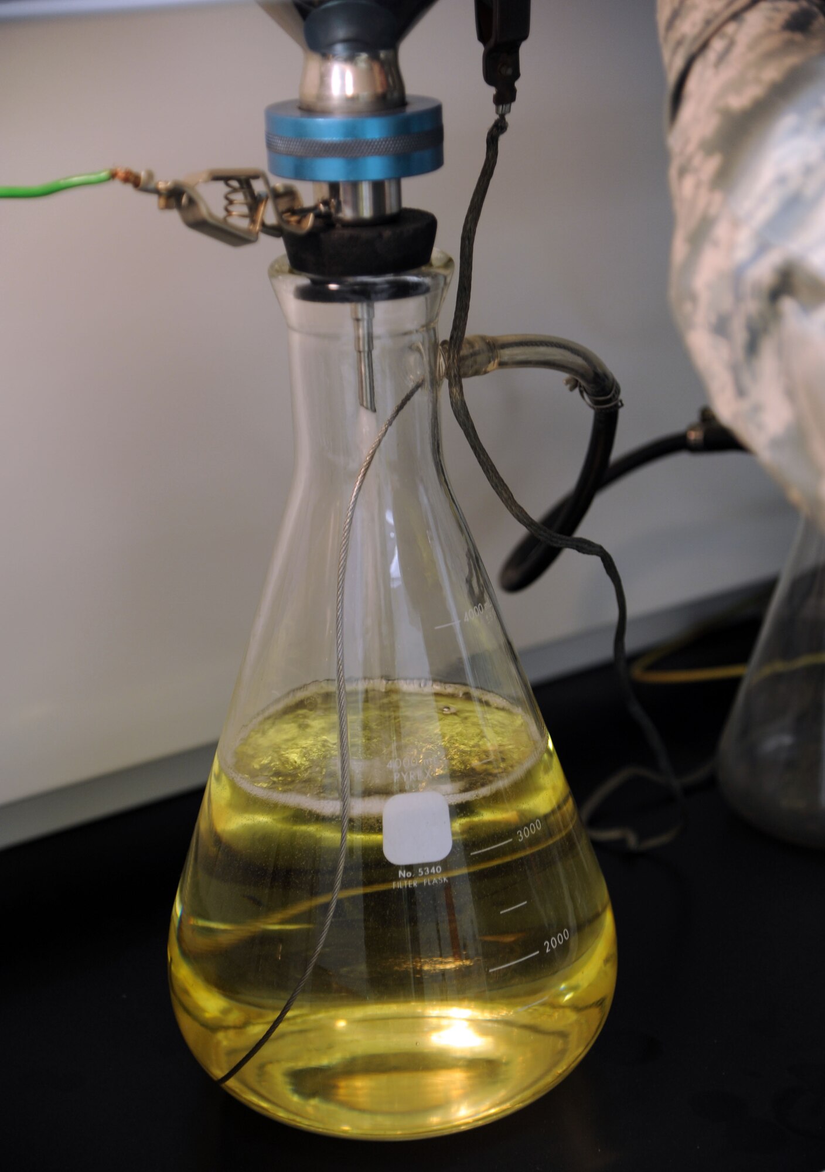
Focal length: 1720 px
(1) i need the depth for the black rubber tubing located at (565,508)
Solution: 900 mm.
(2) How wide is the metal rod located at (364,351), so I know how far to open the claw?
Solution: 7 mm.
(3) Next: overall length of the black rubber stopper located at (364,247).
Solution: 60 mm.
(4) For a two-finger grasp, how wide is the black rubber tubing located at (565,508)?
Solution: 15 mm.
(5) What does the clear glass erlenmeyer flask located at (430,787) measure lengthwise?
Solution: 376 mm.
